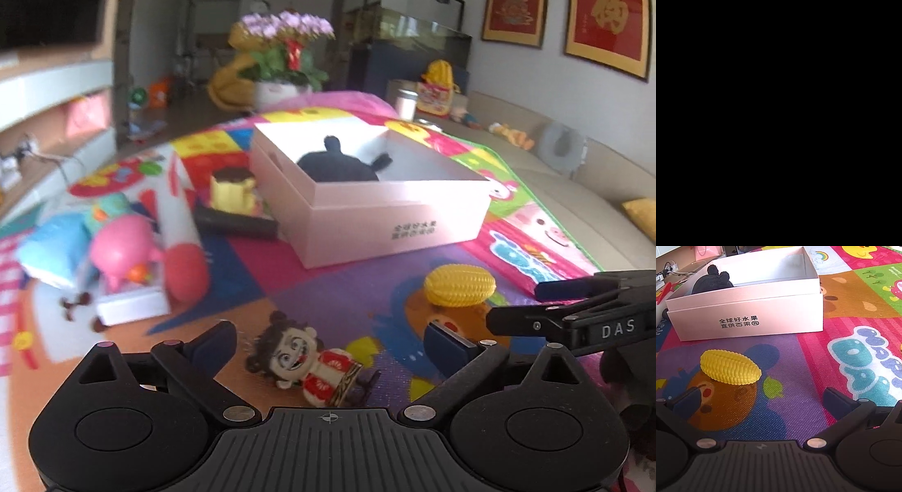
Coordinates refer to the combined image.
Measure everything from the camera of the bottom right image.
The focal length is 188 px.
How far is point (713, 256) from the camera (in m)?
2.13
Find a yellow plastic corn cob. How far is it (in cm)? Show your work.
Location: (730, 367)
Endpoints: (727, 384), (734, 352)
Apparent size = √((734 − 727)² + (384 − 352)²) = 33 px
Physical size ≈ 3.1 cm
Distance = focal length × physical size ÷ apparent size = 188 × 3.1 ÷ 33 = 17.7 cm
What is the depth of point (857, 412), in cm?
7.4
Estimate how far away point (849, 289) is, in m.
0.33
